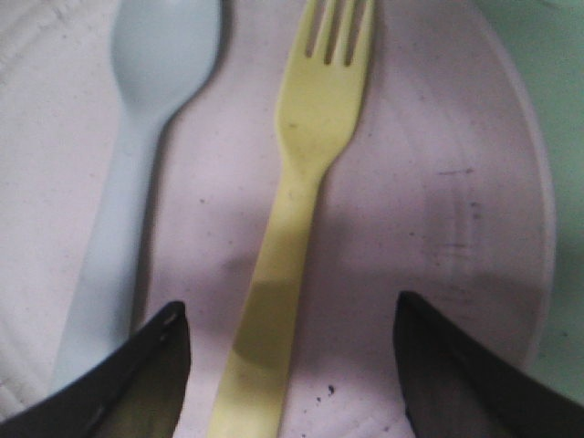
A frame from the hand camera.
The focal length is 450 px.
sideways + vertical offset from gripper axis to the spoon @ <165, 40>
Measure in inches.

Shift 1.6 inches left and 2.8 inches up.

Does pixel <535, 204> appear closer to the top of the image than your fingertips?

Yes.

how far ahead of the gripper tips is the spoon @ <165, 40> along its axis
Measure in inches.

I'd say 1.7 inches.

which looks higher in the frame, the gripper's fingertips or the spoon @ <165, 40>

The spoon @ <165, 40> is higher in the frame.

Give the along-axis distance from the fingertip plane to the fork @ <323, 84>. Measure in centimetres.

4.1 centimetres forward.

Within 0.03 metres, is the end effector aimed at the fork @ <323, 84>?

No.

